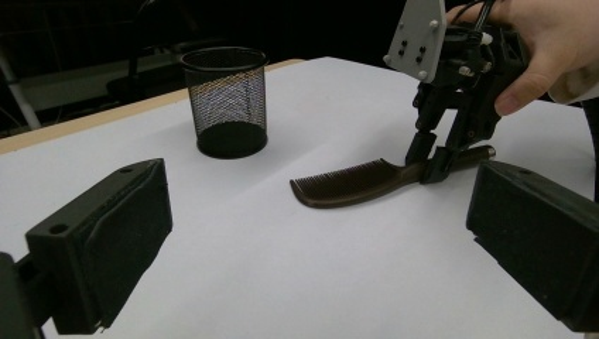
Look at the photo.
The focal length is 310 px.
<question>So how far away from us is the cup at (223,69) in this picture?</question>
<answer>0.278 m</answer>
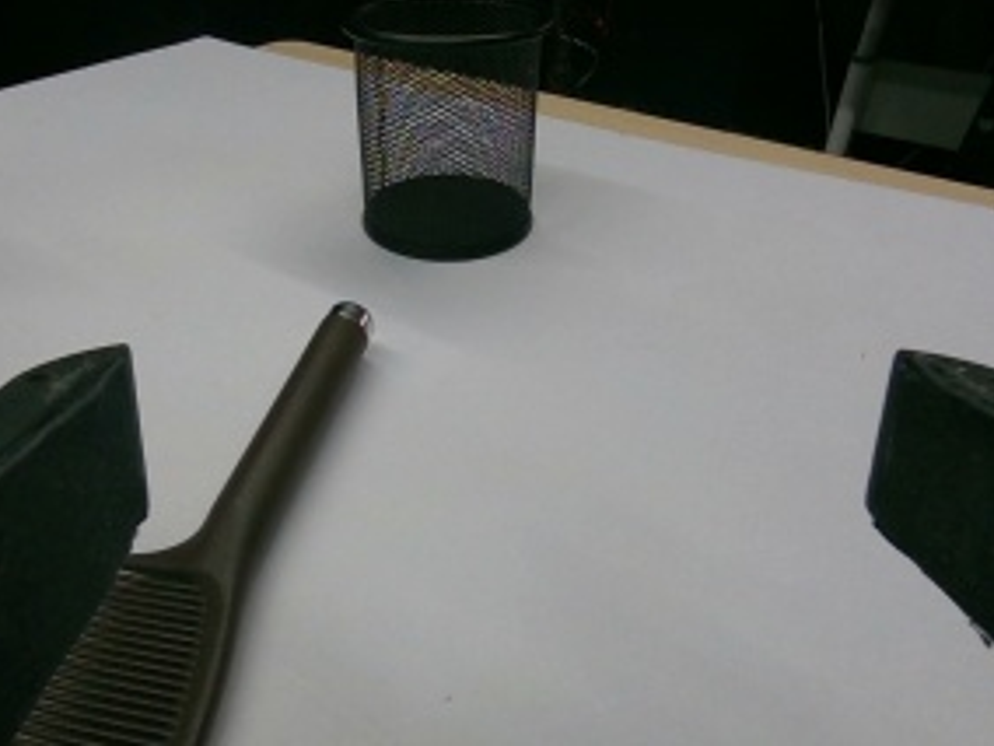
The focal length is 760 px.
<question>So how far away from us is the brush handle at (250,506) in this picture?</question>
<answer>0.209 m</answer>
